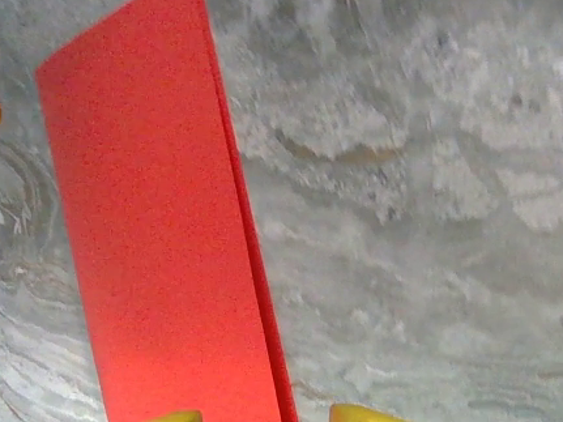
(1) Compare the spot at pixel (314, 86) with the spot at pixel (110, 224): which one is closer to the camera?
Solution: The spot at pixel (314, 86).
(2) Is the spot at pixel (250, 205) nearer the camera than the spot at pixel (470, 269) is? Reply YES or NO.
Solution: NO.
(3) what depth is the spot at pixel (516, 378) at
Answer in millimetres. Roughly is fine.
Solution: 120 mm.
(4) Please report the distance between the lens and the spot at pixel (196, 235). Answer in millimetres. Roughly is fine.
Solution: 176 mm.
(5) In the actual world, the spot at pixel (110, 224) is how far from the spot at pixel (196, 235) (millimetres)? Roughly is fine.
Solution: 49 mm.
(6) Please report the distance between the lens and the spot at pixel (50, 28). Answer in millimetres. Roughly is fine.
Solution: 215 mm.
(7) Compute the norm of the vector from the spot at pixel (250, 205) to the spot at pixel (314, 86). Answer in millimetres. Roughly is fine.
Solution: 42 mm.
